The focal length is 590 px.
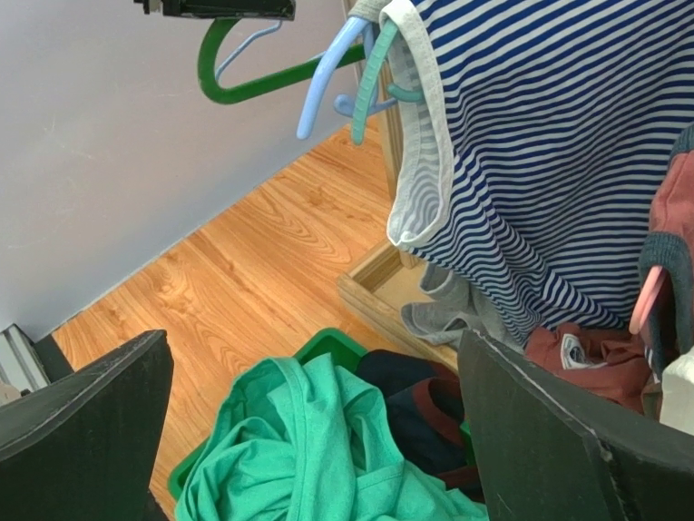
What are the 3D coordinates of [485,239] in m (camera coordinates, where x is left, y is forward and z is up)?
(-0.101, 0.437, 0.015)

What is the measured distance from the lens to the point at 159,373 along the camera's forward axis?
0.439 ft

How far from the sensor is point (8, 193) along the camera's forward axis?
0.759 meters

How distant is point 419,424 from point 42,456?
1.614 ft

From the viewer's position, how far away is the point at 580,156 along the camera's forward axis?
17.92 inches

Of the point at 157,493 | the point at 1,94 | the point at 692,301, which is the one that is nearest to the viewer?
the point at 692,301

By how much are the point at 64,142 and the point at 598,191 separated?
663mm

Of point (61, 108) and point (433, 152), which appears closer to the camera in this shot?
point (433, 152)

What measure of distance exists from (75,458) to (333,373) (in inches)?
17.97

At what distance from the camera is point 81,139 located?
2.597 ft

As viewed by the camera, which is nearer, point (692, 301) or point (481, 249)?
point (692, 301)

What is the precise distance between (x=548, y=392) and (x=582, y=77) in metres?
0.346

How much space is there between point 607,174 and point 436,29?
0.246m

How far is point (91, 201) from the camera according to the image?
842 mm

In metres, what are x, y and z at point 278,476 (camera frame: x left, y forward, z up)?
(0.060, 0.502, -0.188)

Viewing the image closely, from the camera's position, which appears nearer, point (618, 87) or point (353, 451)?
point (618, 87)

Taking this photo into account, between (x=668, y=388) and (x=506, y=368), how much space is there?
0.258 metres

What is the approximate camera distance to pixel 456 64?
0.337m

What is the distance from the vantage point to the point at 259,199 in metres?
0.944

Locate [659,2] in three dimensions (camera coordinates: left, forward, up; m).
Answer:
(-0.195, 0.379, 0.162)

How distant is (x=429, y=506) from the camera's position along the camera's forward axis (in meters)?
0.463

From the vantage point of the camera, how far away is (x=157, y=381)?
132mm

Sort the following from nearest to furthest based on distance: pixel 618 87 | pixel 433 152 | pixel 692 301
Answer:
1. pixel 692 301
2. pixel 433 152
3. pixel 618 87
